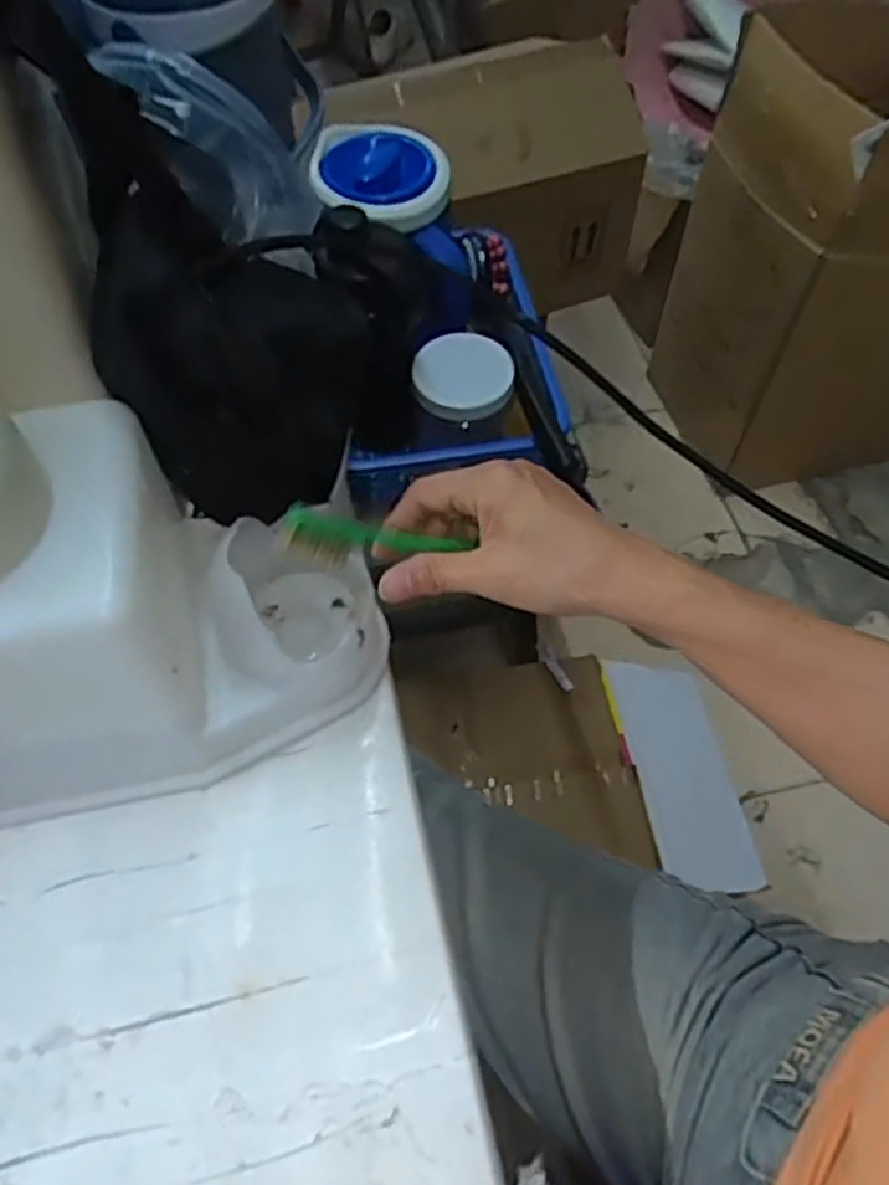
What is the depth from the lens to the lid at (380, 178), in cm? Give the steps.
Edge pixels: (309, 178), (451, 178)
Physical size across the view ~ 13.1 cm
Apparent size = 451 - 309 = 142 px
Focal length ~ 820 px
Depth = focal length * physical size / apparent size = 820 * 13.1 / 142 = 75.6 cm
